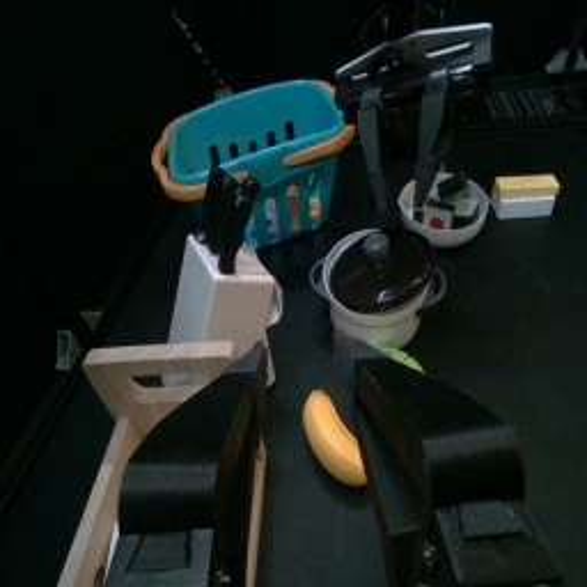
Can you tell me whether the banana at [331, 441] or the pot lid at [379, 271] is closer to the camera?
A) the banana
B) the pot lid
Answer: A
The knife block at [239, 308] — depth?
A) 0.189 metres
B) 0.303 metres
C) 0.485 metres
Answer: B
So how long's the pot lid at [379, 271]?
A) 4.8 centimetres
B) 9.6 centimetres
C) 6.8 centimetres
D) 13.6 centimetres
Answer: B
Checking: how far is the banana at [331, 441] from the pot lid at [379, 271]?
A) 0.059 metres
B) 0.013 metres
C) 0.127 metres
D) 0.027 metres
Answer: C
